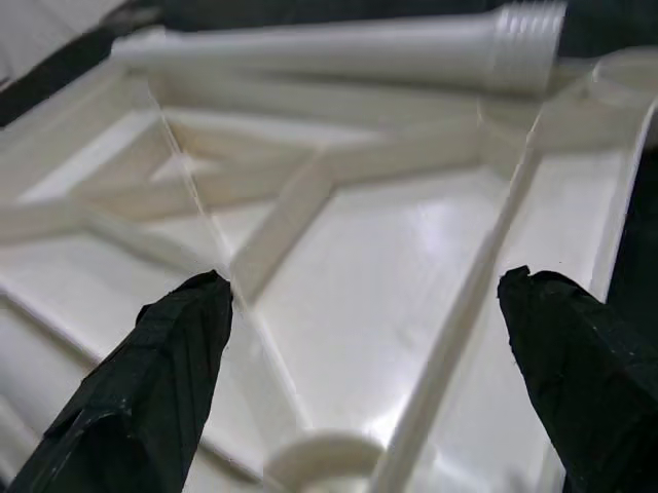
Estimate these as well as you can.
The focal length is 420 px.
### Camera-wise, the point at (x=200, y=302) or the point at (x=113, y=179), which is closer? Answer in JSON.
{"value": "point at (x=200, y=302)"}

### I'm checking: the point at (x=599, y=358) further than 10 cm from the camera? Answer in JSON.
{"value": false}

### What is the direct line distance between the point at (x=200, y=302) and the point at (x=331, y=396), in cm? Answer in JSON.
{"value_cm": 10.7}

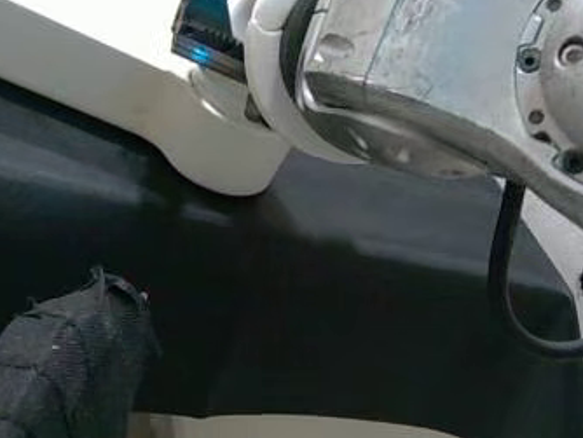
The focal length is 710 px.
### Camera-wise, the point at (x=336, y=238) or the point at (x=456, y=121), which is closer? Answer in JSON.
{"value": "point at (x=456, y=121)"}

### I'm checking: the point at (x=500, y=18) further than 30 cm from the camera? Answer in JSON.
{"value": false}

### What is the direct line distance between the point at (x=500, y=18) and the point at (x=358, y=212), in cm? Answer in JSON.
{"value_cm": 20.5}

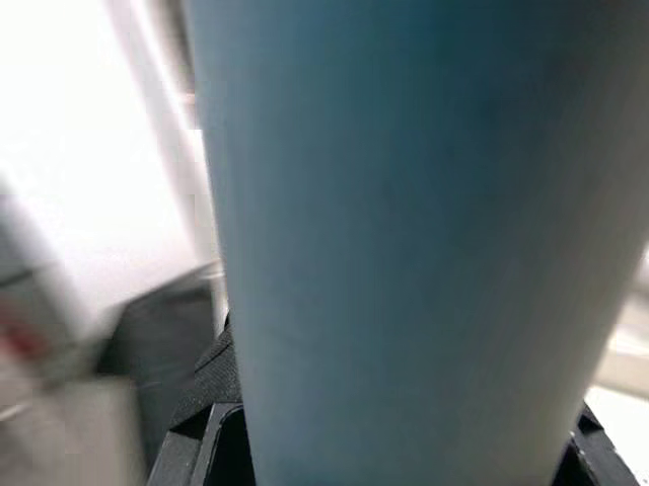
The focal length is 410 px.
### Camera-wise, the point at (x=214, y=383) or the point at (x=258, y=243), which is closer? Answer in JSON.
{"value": "point at (x=258, y=243)"}

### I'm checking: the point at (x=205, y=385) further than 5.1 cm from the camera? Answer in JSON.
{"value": true}

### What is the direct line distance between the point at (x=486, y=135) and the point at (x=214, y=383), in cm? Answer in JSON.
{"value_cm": 5.9}

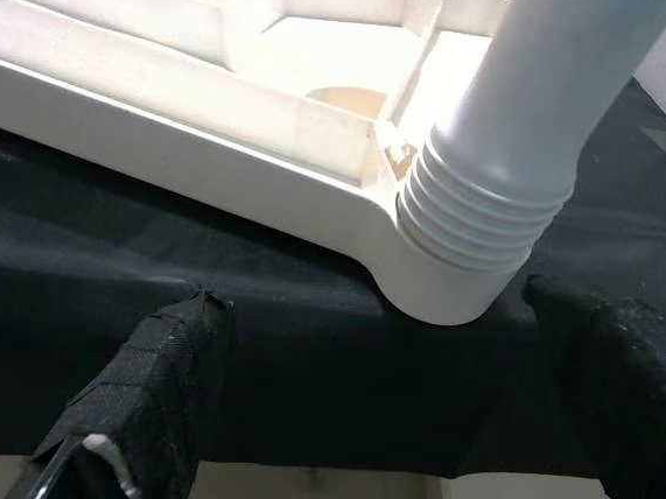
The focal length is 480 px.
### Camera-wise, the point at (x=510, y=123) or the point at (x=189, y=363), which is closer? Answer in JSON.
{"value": "point at (x=189, y=363)"}

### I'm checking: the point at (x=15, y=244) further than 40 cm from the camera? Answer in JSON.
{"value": false}

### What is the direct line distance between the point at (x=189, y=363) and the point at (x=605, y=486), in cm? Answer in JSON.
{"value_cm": 7.0}

